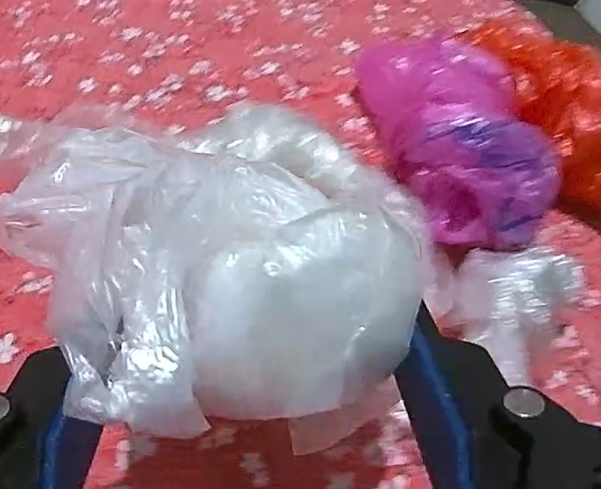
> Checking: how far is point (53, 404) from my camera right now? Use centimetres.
about 7.9 centimetres
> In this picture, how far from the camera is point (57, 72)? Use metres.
about 0.254 metres
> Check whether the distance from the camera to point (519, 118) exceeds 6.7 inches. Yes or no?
yes
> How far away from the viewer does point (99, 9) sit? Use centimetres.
about 29.8 centimetres
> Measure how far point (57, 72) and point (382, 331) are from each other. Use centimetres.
about 23.1 centimetres
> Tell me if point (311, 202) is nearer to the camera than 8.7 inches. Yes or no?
yes
